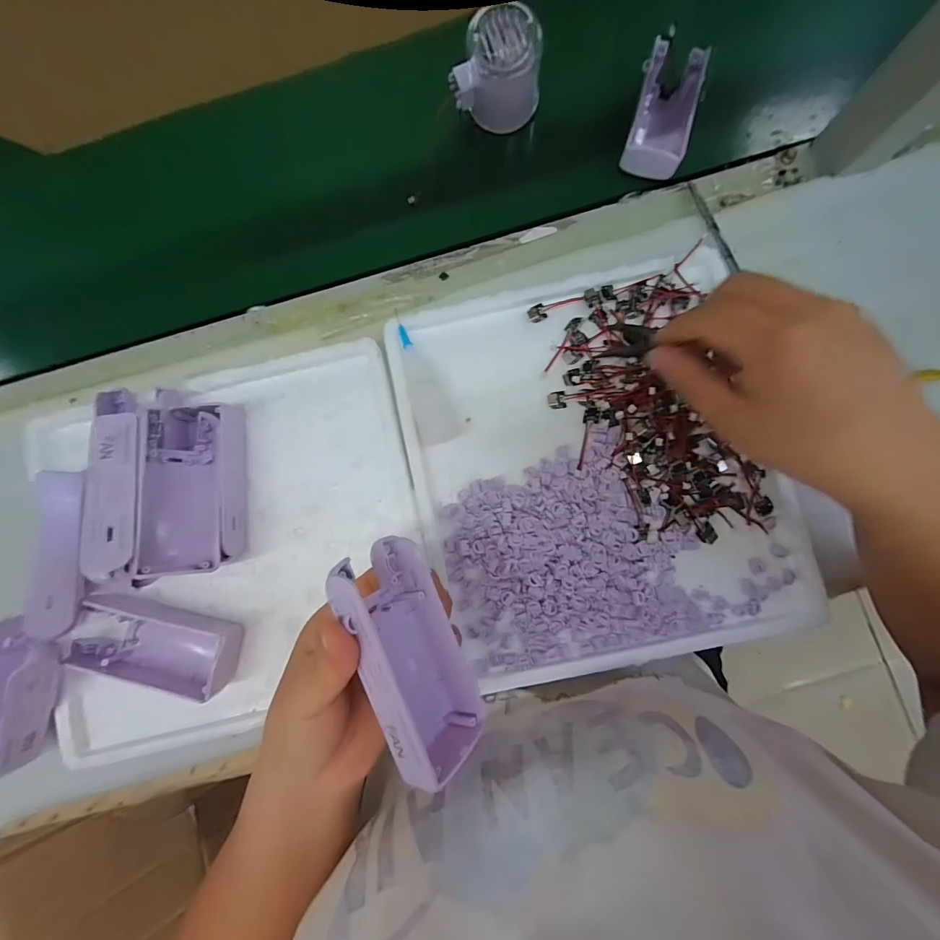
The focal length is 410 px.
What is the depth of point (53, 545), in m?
0.254
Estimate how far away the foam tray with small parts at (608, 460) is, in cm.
29.6
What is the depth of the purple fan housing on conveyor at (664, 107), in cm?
32.7
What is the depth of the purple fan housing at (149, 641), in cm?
28.2
